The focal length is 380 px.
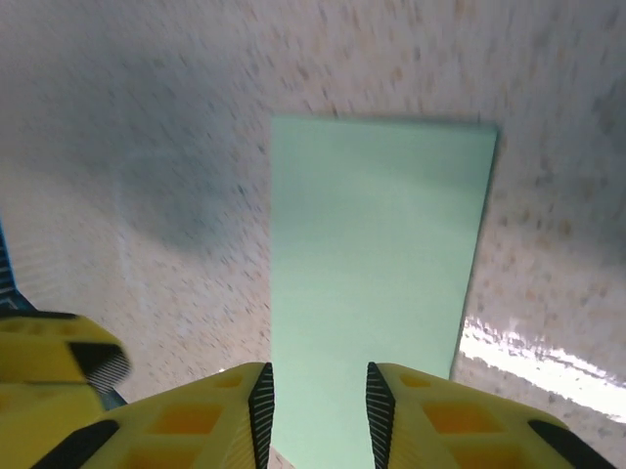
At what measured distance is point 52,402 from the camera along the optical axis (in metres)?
0.122

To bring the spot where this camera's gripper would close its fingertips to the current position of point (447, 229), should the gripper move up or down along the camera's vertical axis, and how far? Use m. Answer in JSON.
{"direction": "up", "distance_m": 0.038}

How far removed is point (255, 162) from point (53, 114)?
0.254 m

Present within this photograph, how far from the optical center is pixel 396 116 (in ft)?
0.436

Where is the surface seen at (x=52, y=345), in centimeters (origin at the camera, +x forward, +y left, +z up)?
(15.5, 10.7, -4.4)

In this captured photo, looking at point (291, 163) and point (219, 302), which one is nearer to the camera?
point (291, 163)

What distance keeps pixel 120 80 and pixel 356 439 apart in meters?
0.253

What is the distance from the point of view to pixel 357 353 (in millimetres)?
172

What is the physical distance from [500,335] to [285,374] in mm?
120

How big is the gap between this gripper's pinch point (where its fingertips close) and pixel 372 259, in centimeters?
7.0

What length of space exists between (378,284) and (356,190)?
3.9 centimetres

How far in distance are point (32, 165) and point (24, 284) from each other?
247 mm

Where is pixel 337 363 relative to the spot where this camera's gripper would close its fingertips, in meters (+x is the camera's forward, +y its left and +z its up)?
(0.088, -0.010, -0.025)

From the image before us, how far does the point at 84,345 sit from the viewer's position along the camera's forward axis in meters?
0.157

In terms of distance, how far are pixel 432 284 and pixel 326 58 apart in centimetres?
9.4

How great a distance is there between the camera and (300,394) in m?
0.205

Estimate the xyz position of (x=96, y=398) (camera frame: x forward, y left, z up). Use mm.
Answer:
(133, 76, -56)

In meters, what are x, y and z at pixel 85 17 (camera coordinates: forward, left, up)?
(0.252, 0.152, 0.147)

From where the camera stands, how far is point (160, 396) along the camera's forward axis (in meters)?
0.071

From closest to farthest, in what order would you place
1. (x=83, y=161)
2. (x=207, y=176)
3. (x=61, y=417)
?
(x=61, y=417) < (x=207, y=176) < (x=83, y=161)

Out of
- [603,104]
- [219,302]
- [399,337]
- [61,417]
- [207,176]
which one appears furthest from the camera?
[219,302]

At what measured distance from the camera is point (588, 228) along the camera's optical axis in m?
0.106

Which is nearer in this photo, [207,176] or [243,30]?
[243,30]

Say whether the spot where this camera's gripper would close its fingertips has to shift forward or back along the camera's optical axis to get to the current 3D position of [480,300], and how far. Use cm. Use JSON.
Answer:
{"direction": "forward", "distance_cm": 3.7}

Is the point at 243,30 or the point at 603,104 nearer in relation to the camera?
the point at 603,104

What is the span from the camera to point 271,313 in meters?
0.203

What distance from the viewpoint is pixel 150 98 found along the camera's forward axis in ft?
0.742
